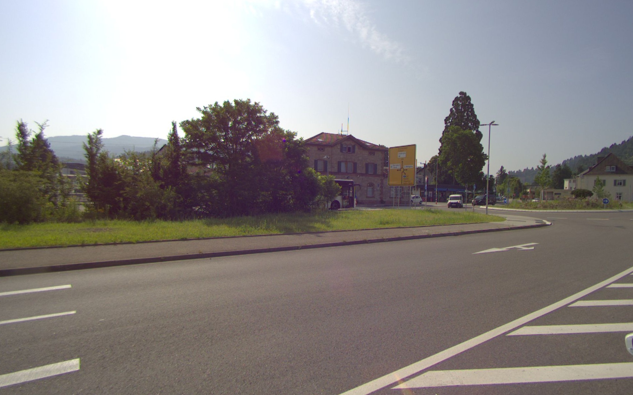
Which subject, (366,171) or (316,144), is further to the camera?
(366,171)

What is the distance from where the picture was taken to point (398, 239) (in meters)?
12.7

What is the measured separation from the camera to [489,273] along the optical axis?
6965mm

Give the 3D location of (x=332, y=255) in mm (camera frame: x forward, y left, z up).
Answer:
(8993, -426, -1503)

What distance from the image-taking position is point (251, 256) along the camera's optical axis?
876 centimetres

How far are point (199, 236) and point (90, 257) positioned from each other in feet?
11.4

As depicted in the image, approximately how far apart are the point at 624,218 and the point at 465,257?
25.5 meters

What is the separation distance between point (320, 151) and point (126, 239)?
141 ft

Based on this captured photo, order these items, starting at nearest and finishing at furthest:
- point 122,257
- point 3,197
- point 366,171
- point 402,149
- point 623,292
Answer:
point 623,292 < point 122,257 < point 3,197 < point 402,149 < point 366,171

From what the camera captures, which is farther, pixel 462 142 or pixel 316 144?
pixel 462 142

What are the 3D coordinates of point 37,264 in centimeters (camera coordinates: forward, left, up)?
(692, 577, -133)

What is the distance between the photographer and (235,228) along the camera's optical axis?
1209cm

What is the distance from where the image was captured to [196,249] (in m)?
8.88

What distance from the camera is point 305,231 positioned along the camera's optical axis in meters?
13.1

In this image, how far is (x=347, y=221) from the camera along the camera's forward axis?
53.2ft

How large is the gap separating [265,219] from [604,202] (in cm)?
4556

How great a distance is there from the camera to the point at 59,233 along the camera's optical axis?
31.9ft

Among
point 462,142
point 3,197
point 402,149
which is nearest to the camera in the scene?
point 3,197

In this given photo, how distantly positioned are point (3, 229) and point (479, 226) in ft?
64.9

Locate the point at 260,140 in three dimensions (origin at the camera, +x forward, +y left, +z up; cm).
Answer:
(1990, 329, 322)

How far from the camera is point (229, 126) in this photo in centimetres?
1835

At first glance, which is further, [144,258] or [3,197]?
[3,197]

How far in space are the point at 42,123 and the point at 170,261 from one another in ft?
43.6
